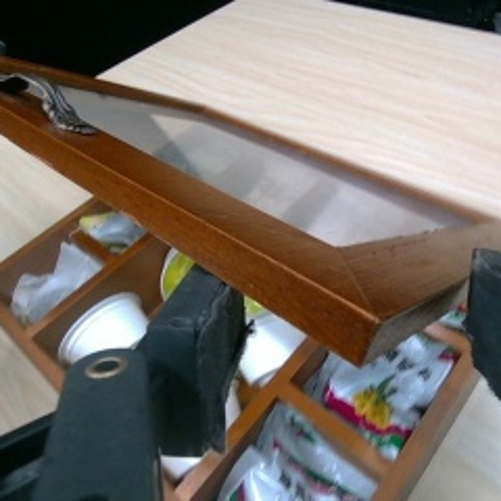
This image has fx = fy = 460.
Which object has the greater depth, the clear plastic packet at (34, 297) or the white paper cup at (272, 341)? The clear plastic packet is farther.
